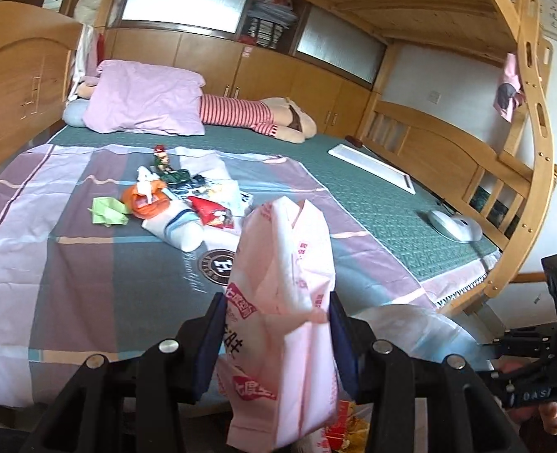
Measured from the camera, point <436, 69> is 125 cm away.
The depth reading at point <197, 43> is 113 cm.
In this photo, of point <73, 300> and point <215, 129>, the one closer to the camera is point <73, 300>.
